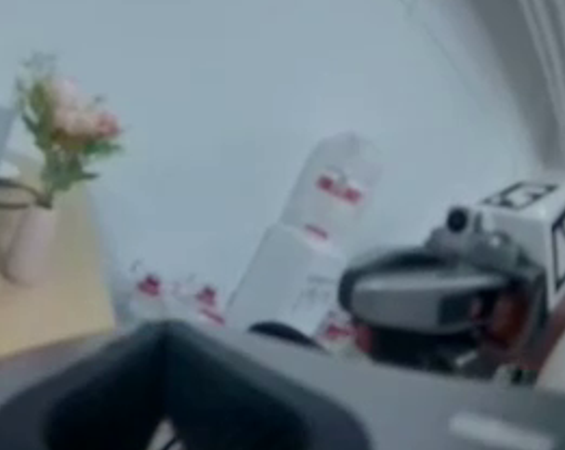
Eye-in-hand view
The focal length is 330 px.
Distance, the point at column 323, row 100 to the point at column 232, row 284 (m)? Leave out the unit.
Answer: 0.95
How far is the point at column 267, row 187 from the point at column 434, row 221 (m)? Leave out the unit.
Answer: 1.69
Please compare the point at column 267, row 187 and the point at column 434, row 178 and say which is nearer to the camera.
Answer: point at column 267, row 187
